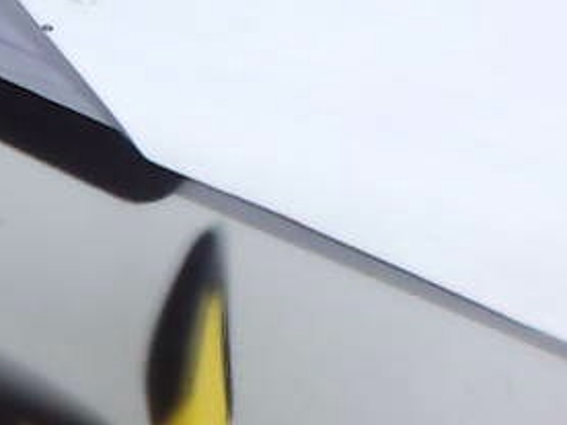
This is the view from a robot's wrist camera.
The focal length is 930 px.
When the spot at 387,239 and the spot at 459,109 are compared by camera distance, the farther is the spot at 459,109.
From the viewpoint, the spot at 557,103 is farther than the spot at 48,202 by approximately 1.8 inches.
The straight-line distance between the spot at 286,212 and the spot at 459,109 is 2.4 inches.
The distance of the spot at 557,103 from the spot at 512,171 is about 1.3 inches.
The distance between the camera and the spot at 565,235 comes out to 8.3 inches.
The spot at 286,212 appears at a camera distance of 8.2 inches.
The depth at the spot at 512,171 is 8.9 inches.
